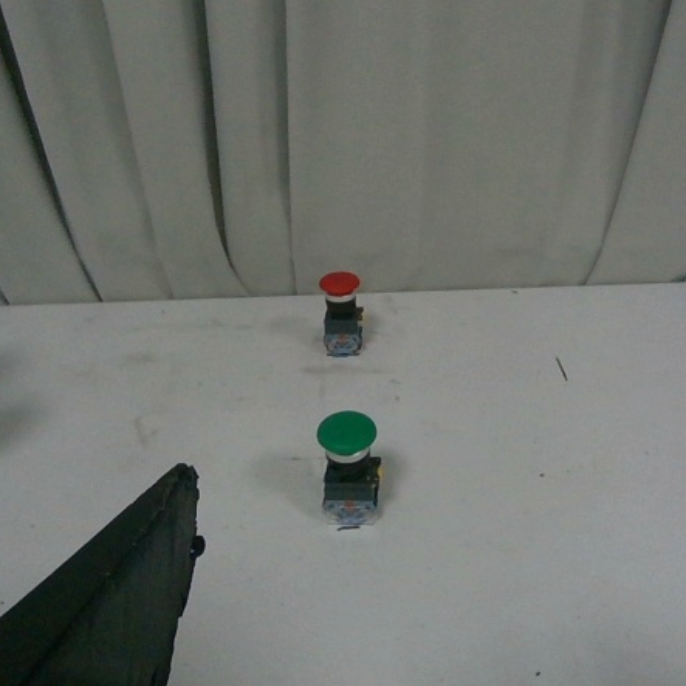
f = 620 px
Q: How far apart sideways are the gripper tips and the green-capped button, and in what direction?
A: 28 millimeters to the left to line up with the green-capped button.
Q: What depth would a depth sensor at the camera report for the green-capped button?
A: 392 millimeters or so.
